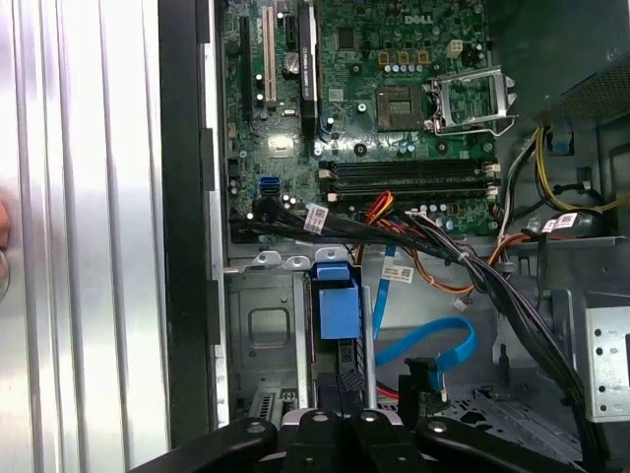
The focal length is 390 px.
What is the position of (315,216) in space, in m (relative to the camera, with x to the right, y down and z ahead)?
(0.002, -0.017, 0.273)

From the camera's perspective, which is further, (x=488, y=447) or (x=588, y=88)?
(x=588, y=88)

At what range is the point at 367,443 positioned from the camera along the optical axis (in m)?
0.10

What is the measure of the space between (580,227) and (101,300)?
39.5cm

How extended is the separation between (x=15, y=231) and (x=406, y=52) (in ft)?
1.29

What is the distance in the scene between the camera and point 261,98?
0.34 meters

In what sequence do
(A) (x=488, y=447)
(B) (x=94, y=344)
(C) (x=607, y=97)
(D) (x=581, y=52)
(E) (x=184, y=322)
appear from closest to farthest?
1. (A) (x=488, y=447)
2. (E) (x=184, y=322)
3. (D) (x=581, y=52)
4. (C) (x=607, y=97)
5. (B) (x=94, y=344)

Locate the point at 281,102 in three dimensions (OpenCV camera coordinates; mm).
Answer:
(-28, -124, 351)

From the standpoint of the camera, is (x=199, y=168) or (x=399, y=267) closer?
(x=199, y=168)

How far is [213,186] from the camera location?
19.6cm

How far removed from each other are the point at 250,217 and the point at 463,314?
216 mm

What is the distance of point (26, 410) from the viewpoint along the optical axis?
13.80 inches

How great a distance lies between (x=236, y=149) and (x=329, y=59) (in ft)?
0.39

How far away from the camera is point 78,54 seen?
1.194 feet

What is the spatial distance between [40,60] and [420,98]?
356mm

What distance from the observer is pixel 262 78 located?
0.34m

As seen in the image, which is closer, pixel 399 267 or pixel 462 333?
pixel 399 267

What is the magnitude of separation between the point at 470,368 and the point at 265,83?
319 mm

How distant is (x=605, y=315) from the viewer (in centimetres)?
20.7

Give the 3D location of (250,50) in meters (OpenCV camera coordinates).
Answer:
(-0.055, -0.169, 0.347)

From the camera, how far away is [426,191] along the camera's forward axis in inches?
12.68

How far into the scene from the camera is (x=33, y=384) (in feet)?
1.16

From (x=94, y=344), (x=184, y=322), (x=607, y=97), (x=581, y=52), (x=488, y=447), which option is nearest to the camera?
(x=488, y=447)
